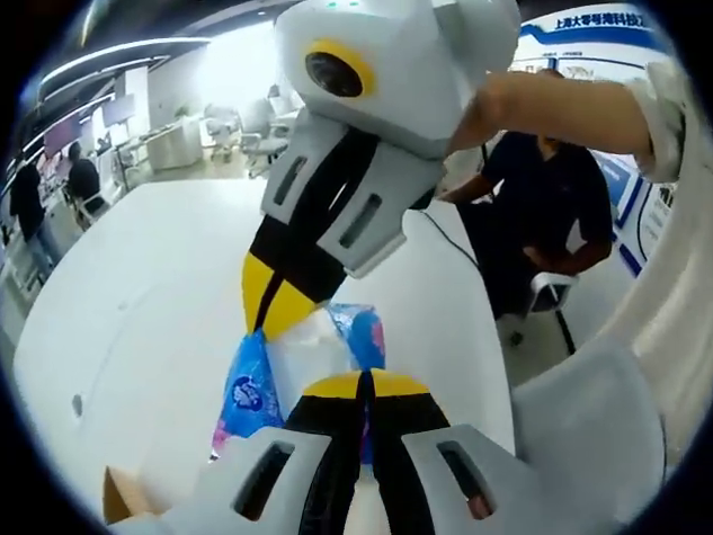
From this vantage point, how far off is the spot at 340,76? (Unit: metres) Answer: Approximately 0.056 m
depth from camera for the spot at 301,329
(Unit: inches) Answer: Approximately 4.7 in
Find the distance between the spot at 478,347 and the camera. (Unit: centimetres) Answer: Approximately 27.2 cm
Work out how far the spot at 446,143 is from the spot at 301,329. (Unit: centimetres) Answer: Approximately 10.9 cm
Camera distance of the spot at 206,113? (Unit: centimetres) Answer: Approximately 266.9 cm
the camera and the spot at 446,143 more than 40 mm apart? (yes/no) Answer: Yes
